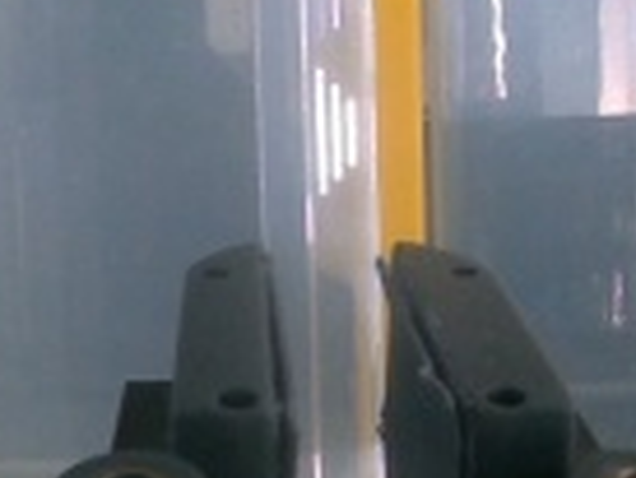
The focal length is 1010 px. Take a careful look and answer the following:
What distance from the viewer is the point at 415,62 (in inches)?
6.33

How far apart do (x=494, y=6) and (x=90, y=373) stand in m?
0.098

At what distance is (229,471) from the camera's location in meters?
0.074

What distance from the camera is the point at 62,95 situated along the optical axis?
0.511 ft

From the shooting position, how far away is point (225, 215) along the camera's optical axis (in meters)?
0.157

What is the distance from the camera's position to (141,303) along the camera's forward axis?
16.0cm

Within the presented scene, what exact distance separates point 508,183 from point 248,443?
5.01 inches

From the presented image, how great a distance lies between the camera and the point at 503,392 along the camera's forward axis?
78 mm

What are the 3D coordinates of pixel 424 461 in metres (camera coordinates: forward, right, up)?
(0.082, 0.008, -0.018)

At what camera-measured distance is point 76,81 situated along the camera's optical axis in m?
0.155

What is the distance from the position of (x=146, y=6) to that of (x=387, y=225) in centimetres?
4.9

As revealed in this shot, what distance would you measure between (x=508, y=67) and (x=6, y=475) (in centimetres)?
11.5

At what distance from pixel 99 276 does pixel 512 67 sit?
8.5cm

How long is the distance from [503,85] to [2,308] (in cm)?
9.8

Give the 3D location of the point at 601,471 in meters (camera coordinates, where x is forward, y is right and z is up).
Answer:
(0.074, 0.020, -0.017)

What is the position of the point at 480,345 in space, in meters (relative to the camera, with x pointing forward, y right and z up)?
(0.084, 0.013, -0.009)

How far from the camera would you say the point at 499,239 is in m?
0.194

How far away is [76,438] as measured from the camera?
164 millimetres
